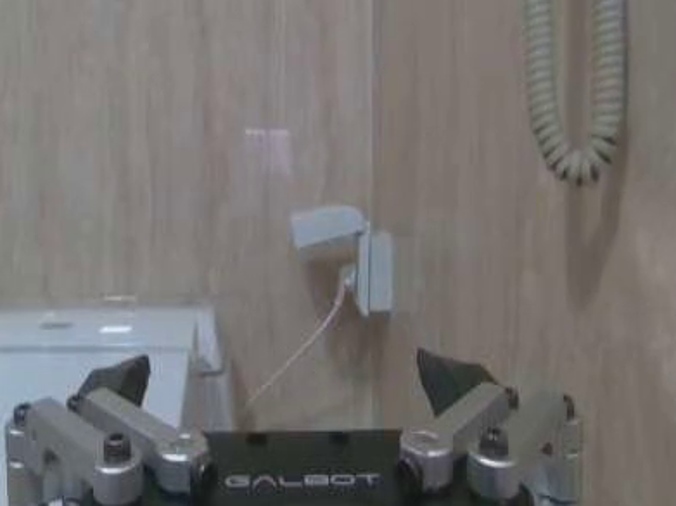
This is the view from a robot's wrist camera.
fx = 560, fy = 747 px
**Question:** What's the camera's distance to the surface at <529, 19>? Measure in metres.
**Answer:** Its depth is about 0.337m.

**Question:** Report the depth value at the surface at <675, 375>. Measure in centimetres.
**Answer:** That's 25.8cm.

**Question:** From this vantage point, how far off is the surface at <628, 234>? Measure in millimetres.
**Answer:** The surface at <628, 234> sits about 285mm away.

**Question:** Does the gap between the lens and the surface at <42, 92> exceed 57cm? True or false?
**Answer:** true

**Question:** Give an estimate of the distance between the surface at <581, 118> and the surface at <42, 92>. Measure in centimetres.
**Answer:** Best guess: 84.0cm.

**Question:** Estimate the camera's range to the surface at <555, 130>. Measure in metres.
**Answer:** I'd say 0.324m.

